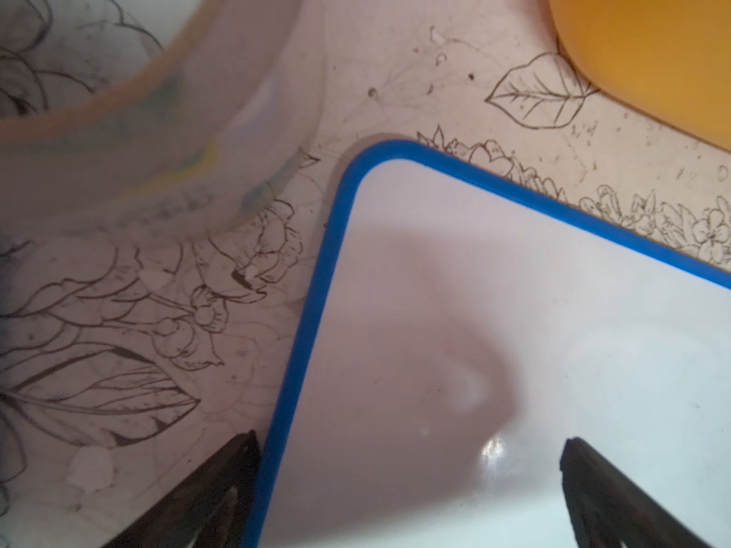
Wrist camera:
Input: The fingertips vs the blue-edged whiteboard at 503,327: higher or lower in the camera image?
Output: In the camera image, the fingertips appear lower than the blue-edged whiteboard at 503,327.
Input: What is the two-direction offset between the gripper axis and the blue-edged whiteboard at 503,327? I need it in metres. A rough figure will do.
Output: Shift 0.03 m to the right and 0.02 m up.
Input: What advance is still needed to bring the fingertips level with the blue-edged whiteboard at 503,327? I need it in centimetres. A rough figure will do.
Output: 3 cm from the fingertips.
